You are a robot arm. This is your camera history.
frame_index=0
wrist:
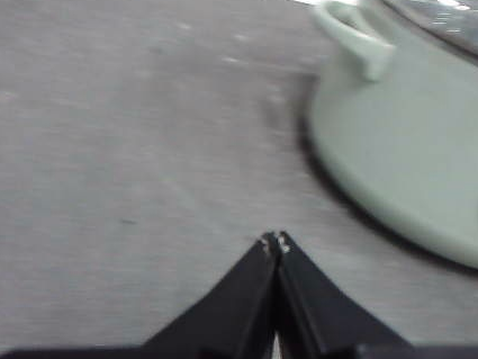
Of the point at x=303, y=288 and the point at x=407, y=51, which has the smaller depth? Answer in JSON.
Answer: {"estimate": "point at x=303, y=288"}
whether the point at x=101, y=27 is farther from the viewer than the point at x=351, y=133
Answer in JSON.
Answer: {"estimate": true}
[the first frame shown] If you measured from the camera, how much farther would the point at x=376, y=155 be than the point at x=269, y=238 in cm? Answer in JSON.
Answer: {"estimate_cm": 19.4}
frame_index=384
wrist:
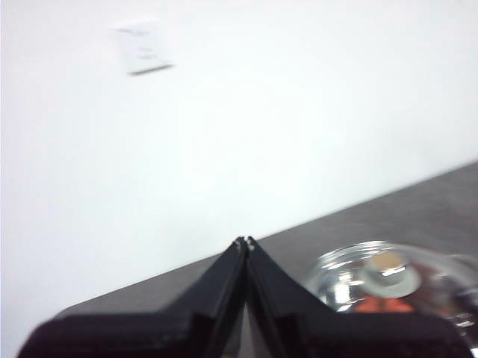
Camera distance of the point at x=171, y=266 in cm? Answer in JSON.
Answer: {"estimate_cm": 85.5}
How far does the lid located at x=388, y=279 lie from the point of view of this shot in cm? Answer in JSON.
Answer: {"estimate_cm": 42.6}
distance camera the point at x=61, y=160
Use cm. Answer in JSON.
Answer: {"estimate_cm": 71.4}
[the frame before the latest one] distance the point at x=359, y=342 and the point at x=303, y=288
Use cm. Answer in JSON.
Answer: {"estimate_cm": 2.0}
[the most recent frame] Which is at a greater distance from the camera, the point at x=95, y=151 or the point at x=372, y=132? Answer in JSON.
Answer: {"estimate": "point at x=372, y=132"}
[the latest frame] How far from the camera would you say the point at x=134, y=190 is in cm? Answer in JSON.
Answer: {"estimate_cm": 77.1}
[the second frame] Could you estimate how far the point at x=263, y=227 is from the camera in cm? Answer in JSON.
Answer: {"estimate_cm": 91.2}
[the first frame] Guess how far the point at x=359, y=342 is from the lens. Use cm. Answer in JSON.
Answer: {"estimate_cm": 7.9}
